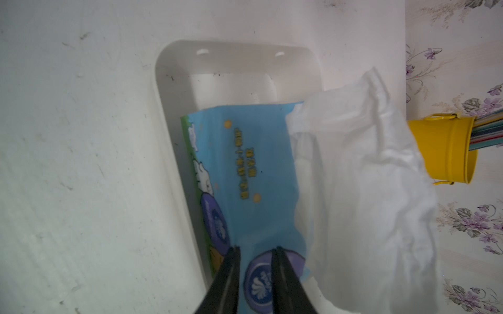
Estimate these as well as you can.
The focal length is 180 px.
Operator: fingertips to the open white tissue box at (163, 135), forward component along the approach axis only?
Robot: approximately 6.5 centimetres
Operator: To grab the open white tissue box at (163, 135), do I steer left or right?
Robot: left
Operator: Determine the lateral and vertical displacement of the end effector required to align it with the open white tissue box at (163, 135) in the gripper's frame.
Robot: left by 7.0 centimetres and up by 4.0 centimetres
